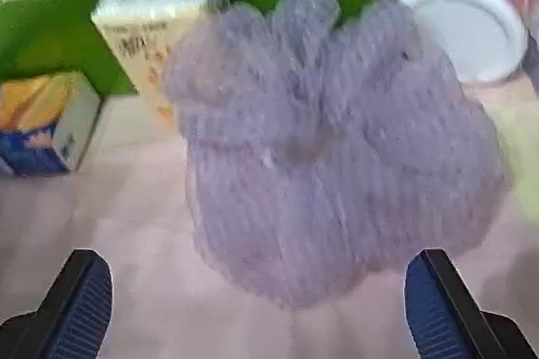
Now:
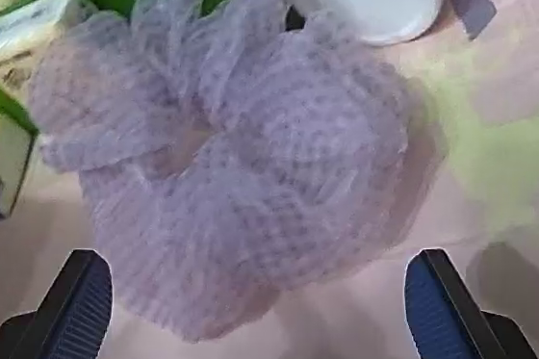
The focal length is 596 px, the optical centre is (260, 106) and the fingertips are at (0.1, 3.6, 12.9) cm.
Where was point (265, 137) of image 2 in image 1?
[385, 143]
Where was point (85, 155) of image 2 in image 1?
[215, 129]
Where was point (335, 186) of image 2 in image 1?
[448, 192]
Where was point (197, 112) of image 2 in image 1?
[320, 112]
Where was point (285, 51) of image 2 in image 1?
[405, 76]
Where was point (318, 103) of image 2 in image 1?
[439, 123]
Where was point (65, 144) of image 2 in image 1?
[206, 117]
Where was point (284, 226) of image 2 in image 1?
[406, 218]
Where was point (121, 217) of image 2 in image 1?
[241, 189]
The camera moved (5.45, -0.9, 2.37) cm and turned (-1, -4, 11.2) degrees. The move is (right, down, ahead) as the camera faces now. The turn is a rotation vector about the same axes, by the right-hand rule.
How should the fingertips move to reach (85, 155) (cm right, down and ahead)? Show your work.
In image 1: (215, 129)
Lens distortion: small
With the camera's turn undone = (215, 129) rotated by (1, 4, -11.2) degrees = (261, 123)
Disparity in x = 261 - 85 = 176 px
Pixels from centre = 261 - 260 = 1 px
Depth = (focal length × move right - pixels from centre × move ahead) / disparity = (596 × 5.45 - 1 × 2.37) / 176 = (3248.2 - 2.37) / 176 = 3245.83 / 176 = 18.4 cm
Right of the camera ≈ -5.6 cm
Down from the camera ≈ 1.6 cm
Offset = (right, down, depth) - fingertips = (-5.6, 1.6, 18.4) - (0.1, 3.6, 12.9) = (-5.7, -2.0, 5.5) cm
Is that point where the fingertips would close? no
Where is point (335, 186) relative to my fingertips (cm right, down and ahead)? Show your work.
In image 1: (448, 192)
Lens distortion: small
With the camera's turn undone = (448, 192) rotated by (1, 4, -11.2) degrees = (507, 140)
Disparity in x = 507 - 335 = 172 px
Pixels from centre = 507 - 260 = 247 px
Depth = (focal length × move right - pixels from centre × move ahead) / disparity = (596 × 5.45 - 247 × 2.37) / 172 = (3248.2 - 585.39) / 172 = 2662.81 / 172 = 15.5 cm
Right of the camera = (x - centre x) × depth / focal length = (335 - 260) × 15.5 / 596 = 2.0 cm
Down from the camera = (y - centre y) × depth / focal length = (186 - 106) × 15.5 / 596 = 2.1 cm
Offset = (right, down, depth) - fingertips = (2.0, 2.1, 15.5) - (0.1, 3.6, 12.9) = (1.9, -1.5, 2.6) cm
Is that point where the fingertips would close? no
